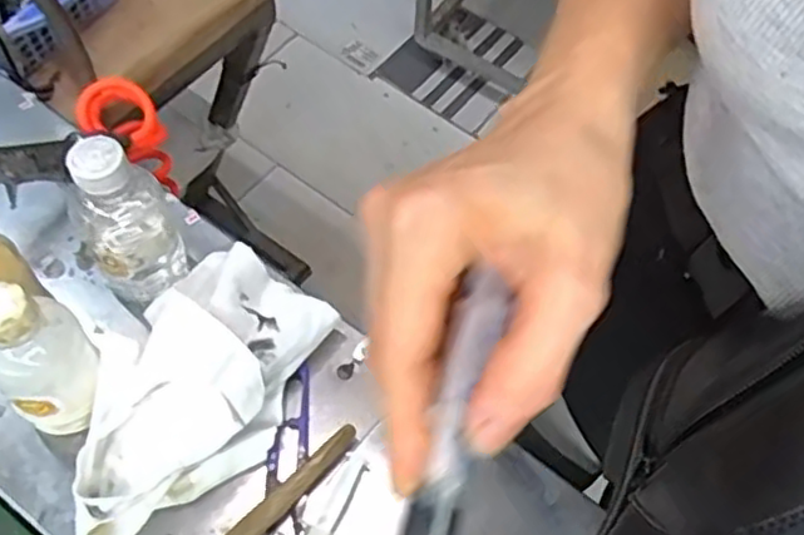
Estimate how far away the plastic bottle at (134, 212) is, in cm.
52.2
